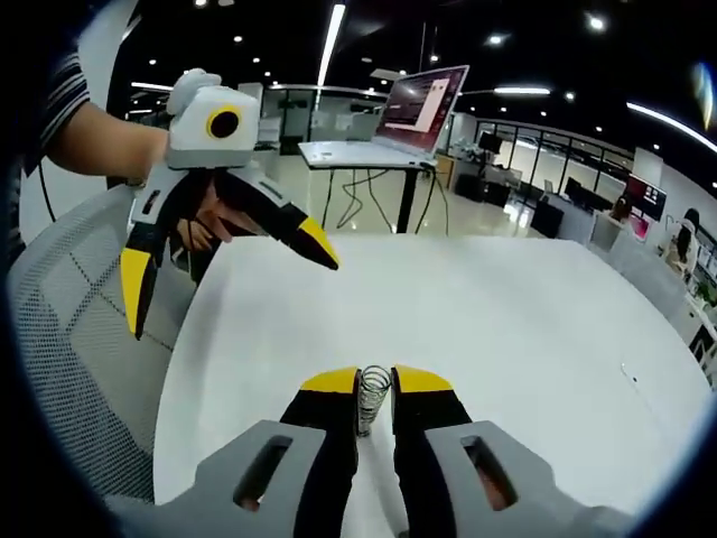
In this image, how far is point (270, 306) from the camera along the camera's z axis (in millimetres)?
261

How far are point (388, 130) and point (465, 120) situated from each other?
566.6 centimetres

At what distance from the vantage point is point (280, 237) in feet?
0.619

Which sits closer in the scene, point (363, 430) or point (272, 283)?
point (363, 430)

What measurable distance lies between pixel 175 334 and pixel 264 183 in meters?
0.202

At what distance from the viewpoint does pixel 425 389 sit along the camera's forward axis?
0.083m

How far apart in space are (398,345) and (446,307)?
0.326ft

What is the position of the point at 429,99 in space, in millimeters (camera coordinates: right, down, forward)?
(144, -389, 441)

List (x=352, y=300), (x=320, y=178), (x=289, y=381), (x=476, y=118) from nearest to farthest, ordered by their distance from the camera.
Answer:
(x=289, y=381) → (x=352, y=300) → (x=320, y=178) → (x=476, y=118)

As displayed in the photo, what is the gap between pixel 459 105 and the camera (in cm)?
454.7

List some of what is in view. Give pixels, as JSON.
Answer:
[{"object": "small silver coil spring", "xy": [372, 392]}]

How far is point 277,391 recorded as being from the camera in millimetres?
171

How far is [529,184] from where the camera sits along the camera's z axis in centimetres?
403.3

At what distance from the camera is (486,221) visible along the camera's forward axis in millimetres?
3357

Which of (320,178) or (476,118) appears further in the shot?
(476,118)

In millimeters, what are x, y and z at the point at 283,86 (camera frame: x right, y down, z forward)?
(-1839, -3941, 3885)

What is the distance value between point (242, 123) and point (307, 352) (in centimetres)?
20.8

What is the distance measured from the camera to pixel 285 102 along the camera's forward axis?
4.085 m
